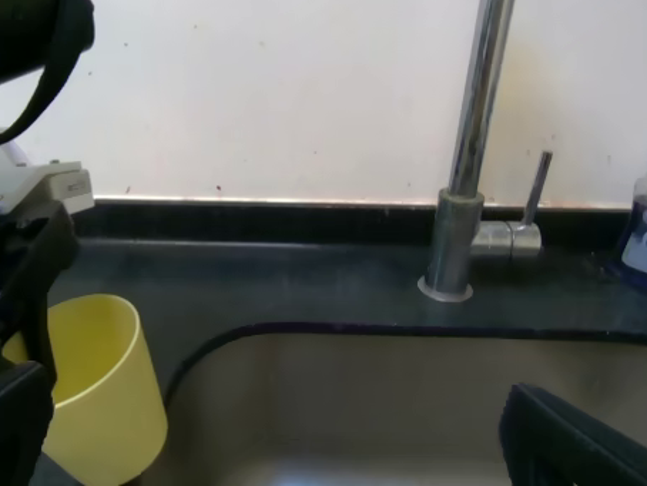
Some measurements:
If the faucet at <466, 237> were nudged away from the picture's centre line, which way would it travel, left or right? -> right
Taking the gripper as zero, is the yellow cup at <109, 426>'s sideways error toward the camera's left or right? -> left
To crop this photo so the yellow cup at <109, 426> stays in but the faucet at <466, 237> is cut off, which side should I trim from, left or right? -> right
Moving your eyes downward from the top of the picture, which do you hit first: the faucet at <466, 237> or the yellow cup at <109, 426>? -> the faucet
